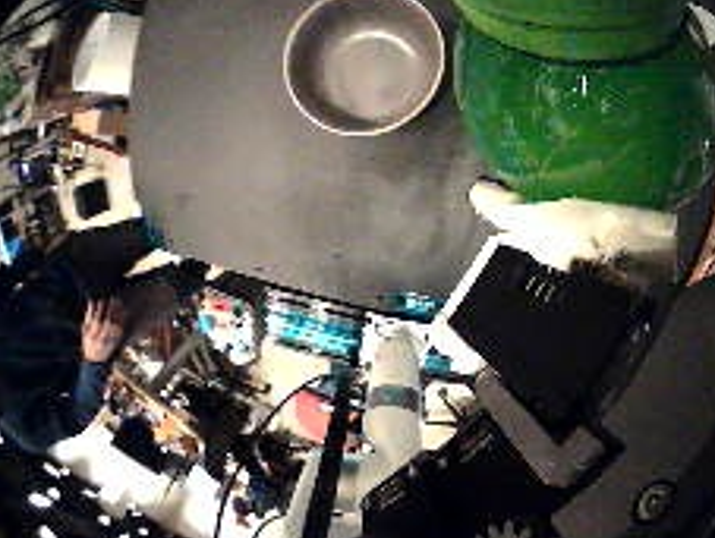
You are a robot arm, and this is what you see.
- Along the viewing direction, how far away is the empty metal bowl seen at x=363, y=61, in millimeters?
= 205
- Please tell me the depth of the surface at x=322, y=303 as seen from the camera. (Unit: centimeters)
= 49
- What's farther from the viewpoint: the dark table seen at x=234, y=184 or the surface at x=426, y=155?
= dark table seen at x=234, y=184
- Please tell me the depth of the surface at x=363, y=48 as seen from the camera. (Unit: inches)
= 8
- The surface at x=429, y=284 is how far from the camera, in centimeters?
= 32
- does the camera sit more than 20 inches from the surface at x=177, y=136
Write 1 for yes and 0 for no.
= 0
